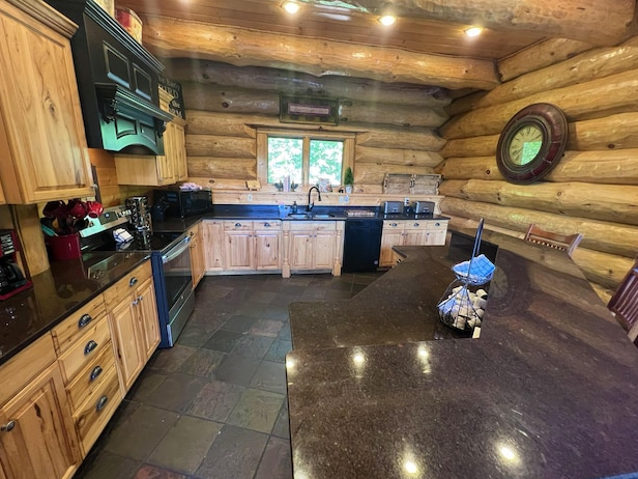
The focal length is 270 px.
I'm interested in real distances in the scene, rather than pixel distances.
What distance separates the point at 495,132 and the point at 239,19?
342 centimetres

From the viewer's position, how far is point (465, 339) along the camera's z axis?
37.8 inches

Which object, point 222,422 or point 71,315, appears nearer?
point 71,315

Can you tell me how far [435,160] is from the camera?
4604mm

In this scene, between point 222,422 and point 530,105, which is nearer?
point 222,422

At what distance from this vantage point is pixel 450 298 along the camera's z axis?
4.06ft

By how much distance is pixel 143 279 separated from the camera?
1993 millimetres

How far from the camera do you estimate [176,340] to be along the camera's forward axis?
246cm

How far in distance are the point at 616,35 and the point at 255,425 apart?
4124mm

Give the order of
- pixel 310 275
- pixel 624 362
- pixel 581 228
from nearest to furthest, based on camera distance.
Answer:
pixel 624 362
pixel 581 228
pixel 310 275

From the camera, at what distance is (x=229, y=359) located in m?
2.28

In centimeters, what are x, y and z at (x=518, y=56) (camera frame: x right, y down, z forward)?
(234, -215, 325)

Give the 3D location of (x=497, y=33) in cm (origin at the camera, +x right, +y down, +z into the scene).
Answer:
(184, -212, 285)

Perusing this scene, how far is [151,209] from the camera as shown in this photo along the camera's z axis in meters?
3.20

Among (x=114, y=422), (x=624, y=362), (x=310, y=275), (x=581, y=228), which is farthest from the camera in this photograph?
(x=310, y=275)

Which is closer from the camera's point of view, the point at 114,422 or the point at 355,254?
the point at 114,422

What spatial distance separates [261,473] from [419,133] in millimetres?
4653

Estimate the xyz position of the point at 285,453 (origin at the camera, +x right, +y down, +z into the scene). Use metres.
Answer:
(-0.19, 1.22, 1.56)

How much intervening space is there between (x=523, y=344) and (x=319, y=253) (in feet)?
10.2

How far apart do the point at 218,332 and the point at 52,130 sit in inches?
76.7

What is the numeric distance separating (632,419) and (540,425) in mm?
249

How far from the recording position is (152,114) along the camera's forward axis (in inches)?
86.5

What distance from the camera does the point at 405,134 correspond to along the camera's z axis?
439 cm
